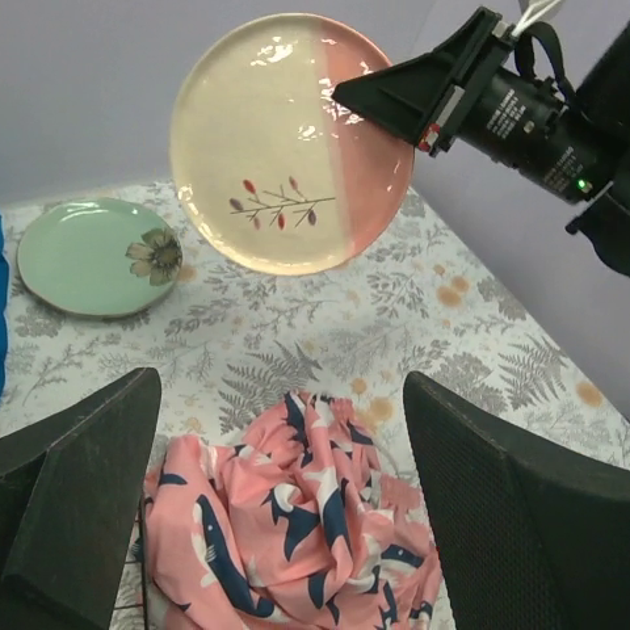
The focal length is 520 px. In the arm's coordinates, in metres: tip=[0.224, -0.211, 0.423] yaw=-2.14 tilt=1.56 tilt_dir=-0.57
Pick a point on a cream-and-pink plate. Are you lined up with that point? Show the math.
Cream-and-pink plate: at (290, 184)
Spot straight below the gripper: (167, 607)
Error right in the image ≈ 0.048 m
Error up in the image ≈ 0.306 m
Image right, in the arm's axes = (cos(yaw), sin(yaw)) = (cos(-2.14), sin(-2.14)) = (-0.539, -0.842)
Image up, in the arm's axes = (-sin(yaw), cos(yaw)) = (0.842, -0.539)
Move = error right × image right + error up × image up = 0.048 × (-0.539, -0.842) + 0.306 × (0.842, -0.539) = (0.232, -0.205) m
Goal = tip + move = (0.224, -0.211) + (0.232, -0.205) = (0.456, -0.416) m
Distance to move = √(0.232² + (-0.205)²) = 0.310 m
Lined up (within 0.02 m)? 0.310 ≥ 0.02, so no
